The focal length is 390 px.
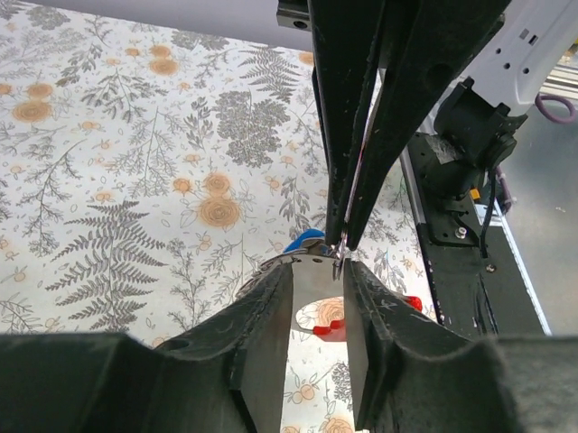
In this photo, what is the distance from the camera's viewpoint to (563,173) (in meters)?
0.579

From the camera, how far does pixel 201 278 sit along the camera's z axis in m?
0.386

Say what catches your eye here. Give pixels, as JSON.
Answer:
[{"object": "keys", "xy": [307, 244]}]

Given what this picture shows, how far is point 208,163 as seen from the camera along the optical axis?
481 millimetres

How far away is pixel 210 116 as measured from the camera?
534mm

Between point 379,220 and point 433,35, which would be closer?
point 433,35

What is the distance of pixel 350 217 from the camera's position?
0.476 feet

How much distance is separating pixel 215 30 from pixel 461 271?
22.02 inches

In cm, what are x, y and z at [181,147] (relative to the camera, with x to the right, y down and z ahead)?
(-13.0, -8.5, 49.0)

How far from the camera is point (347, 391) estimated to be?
33.6 cm

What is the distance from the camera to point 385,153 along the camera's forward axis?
0.124 metres

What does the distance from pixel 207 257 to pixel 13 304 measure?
0.164 m

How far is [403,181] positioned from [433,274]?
0.471ft

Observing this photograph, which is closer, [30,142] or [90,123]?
[30,142]

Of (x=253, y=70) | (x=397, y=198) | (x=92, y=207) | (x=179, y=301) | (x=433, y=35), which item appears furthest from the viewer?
(x=253, y=70)

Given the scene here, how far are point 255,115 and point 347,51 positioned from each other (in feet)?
1.506

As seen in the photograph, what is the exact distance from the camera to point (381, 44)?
0.105 meters

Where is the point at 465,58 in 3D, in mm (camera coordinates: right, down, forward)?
(46, -41, 97)
